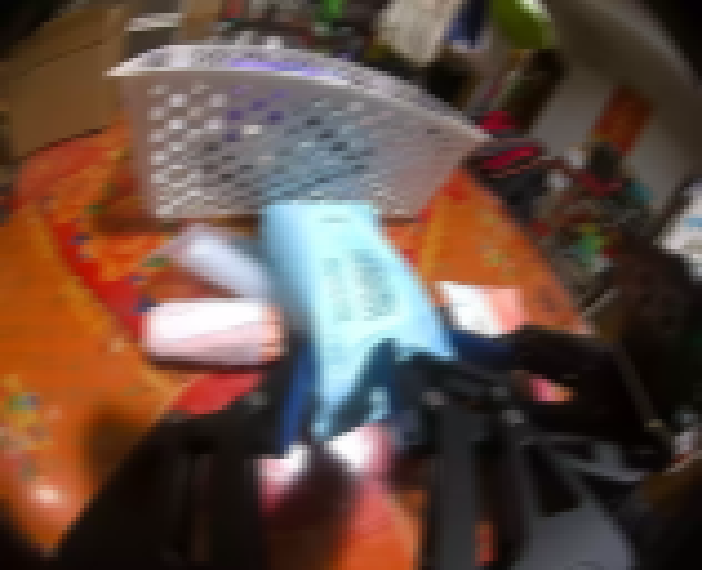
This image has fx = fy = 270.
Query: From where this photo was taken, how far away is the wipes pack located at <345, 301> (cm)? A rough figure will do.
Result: About 13 cm.
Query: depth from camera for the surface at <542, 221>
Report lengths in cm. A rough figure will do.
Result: Its depth is about 216 cm.
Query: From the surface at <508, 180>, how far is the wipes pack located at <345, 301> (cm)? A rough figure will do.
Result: About 80 cm.
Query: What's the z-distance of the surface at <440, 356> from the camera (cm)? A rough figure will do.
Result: The surface at <440, 356> sits about 13 cm away.
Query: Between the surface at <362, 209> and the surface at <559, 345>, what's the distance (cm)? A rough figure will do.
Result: Close to 16 cm.
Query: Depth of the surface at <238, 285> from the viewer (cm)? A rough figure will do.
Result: Looks like 15 cm.
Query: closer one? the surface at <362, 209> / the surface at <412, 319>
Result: The closer one is the surface at <412, 319>.
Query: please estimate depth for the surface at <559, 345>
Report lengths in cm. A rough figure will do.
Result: Depth: 12 cm.
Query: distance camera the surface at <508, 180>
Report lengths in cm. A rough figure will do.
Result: 67 cm or so.
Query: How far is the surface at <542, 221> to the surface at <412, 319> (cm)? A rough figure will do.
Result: Around 289 cm, point to point.
